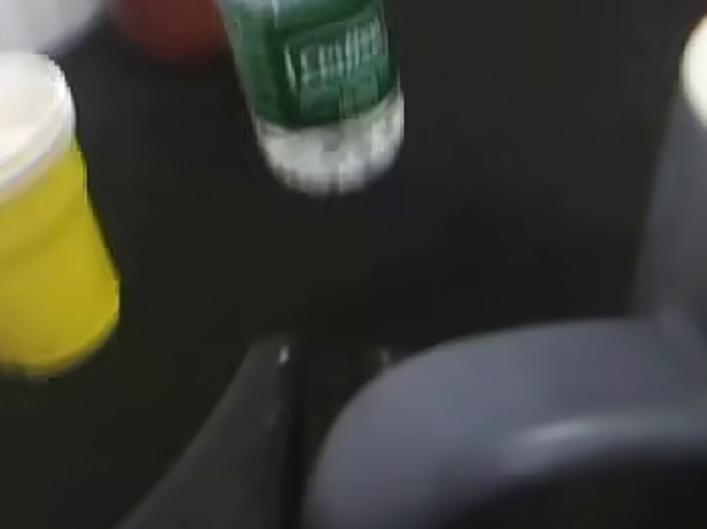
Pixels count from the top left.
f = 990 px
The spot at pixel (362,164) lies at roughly 35.8 centimeters from the camera.
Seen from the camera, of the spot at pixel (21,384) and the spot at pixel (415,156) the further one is the spot at pixel (415,156).
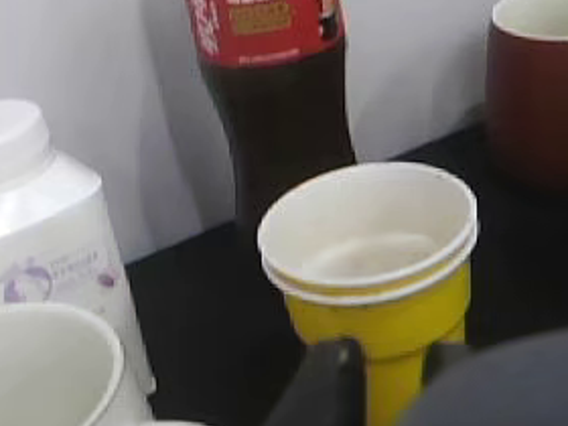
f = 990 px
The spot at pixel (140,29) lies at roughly 43.8 centimeters from the camera.
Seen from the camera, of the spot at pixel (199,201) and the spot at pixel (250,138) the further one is the spot at pixel (199,201).
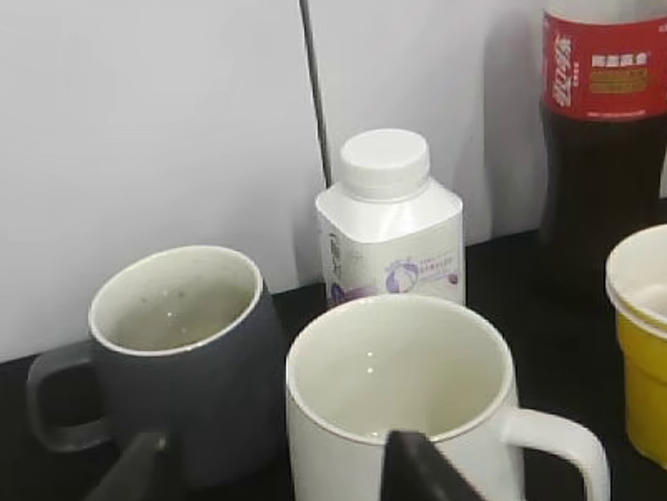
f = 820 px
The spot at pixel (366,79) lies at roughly 42.5 centimeters from the camera.
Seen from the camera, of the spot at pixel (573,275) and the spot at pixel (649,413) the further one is the spot at pixel (573,275).
